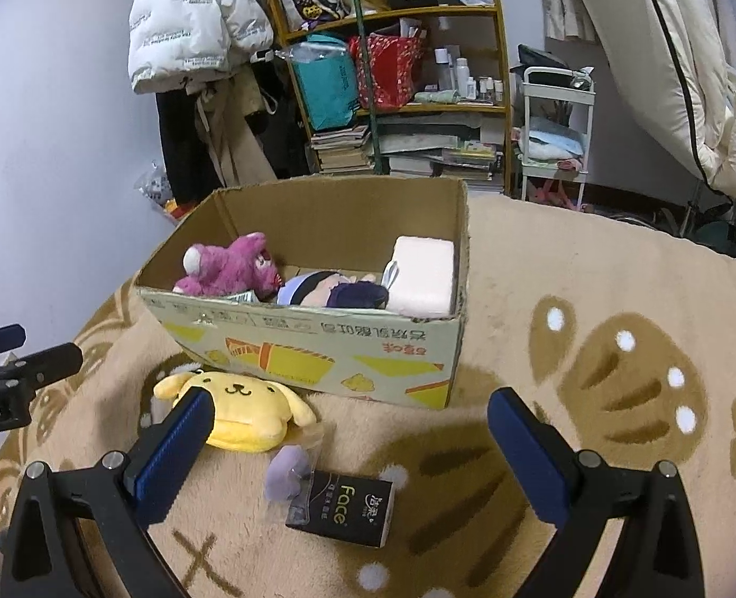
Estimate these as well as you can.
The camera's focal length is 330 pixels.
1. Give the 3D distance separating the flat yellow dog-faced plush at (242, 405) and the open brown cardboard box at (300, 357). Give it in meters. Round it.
0.05 m
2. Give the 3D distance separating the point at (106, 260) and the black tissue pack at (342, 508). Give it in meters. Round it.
1.27 m
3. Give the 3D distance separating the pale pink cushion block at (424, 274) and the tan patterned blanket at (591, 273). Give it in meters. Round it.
0.21 m
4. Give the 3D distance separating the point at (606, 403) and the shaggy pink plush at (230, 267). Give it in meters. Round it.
0.34 m
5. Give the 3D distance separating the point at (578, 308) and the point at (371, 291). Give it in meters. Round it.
0.21 m
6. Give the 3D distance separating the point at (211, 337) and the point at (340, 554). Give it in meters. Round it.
0.19 m
